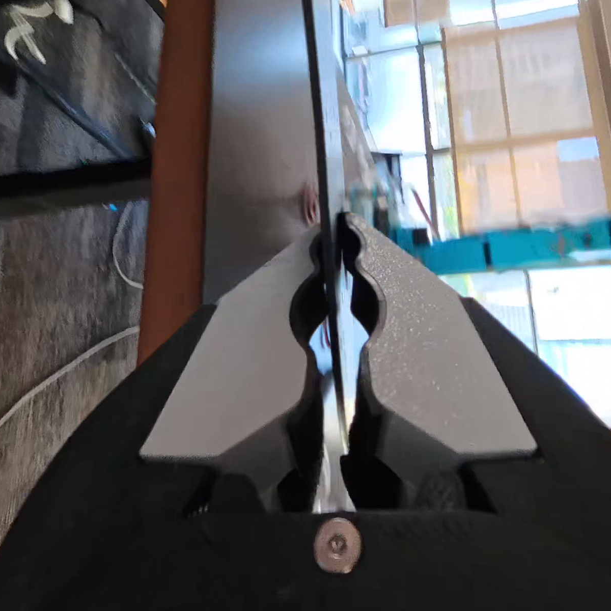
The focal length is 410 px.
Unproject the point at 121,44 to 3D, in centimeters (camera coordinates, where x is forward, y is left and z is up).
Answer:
(163.3, 73.7, 107.4)

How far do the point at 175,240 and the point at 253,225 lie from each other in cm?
6.0

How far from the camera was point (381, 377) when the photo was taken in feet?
0.257

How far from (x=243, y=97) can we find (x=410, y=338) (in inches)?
8.31

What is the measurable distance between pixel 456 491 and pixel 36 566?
5.6cm

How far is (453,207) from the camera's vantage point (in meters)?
3.733

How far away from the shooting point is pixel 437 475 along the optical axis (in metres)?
0.065

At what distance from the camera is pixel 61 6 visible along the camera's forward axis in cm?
99.4

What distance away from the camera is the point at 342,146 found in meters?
0.184

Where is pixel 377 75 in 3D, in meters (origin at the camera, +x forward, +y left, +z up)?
(4.101, -0.789, 2.508)

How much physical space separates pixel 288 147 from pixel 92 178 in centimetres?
48.9

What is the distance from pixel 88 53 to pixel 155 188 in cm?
169.5

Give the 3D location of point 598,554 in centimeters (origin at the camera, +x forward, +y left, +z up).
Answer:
(5.3, -3.8, -3.1)

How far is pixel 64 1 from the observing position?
98.3 centimetres

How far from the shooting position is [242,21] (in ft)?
0.782

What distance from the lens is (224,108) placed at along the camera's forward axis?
0.216m

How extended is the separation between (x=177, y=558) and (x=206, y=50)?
227mm

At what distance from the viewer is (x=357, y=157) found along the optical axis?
0.208 m
